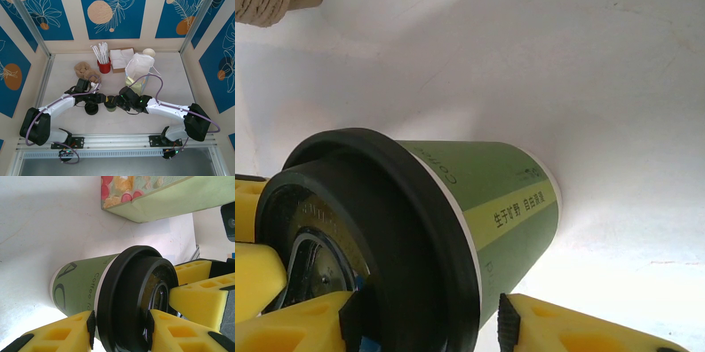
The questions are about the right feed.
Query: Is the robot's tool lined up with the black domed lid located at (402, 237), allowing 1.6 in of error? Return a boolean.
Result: True
